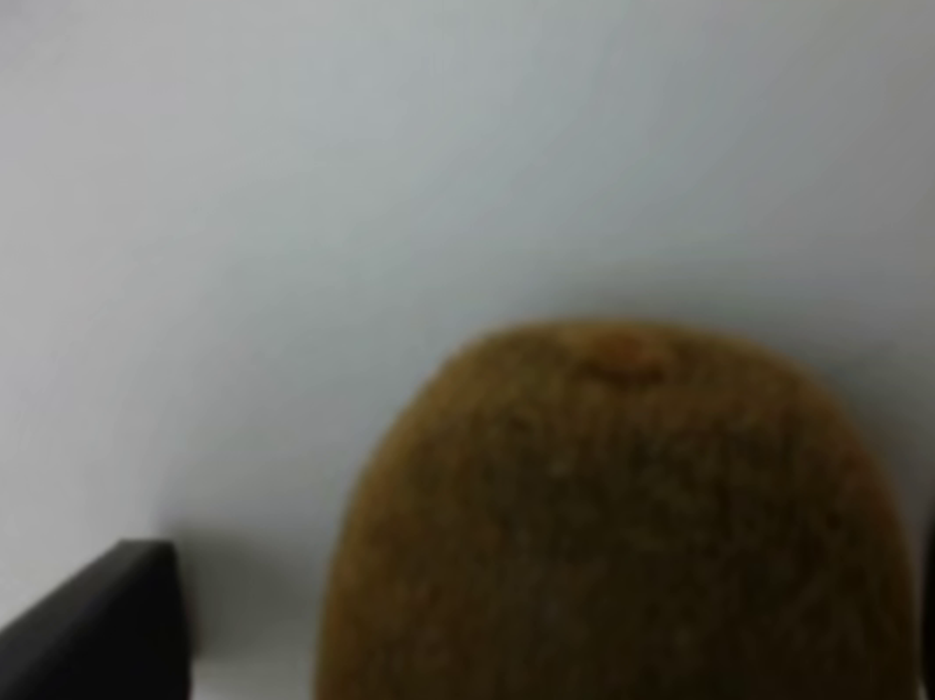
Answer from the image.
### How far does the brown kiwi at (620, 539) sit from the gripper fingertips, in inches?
It measures 1.1 inches.

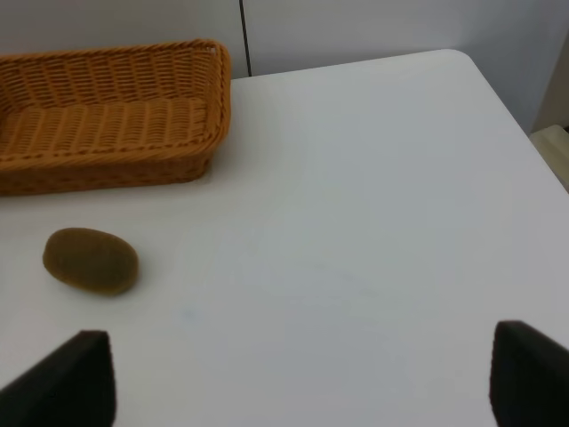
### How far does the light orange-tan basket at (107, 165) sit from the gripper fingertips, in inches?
It measures 16.7 inches.

